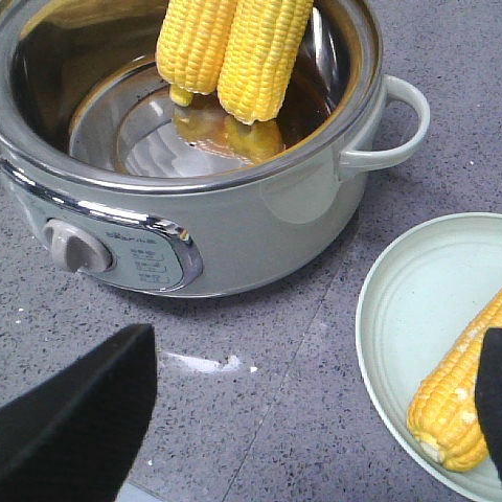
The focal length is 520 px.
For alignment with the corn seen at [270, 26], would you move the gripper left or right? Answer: left
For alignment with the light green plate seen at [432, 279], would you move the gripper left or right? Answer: right
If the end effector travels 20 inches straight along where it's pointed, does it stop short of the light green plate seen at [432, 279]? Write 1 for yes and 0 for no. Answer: 0
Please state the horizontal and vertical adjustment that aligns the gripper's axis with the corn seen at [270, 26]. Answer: 3.1 centimetres left and 7.6 centimetres up
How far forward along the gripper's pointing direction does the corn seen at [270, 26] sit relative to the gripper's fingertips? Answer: roughly 25.9 centimetres
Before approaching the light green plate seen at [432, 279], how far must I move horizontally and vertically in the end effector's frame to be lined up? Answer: 8.2 centimetres right and 9.5 centimetres down
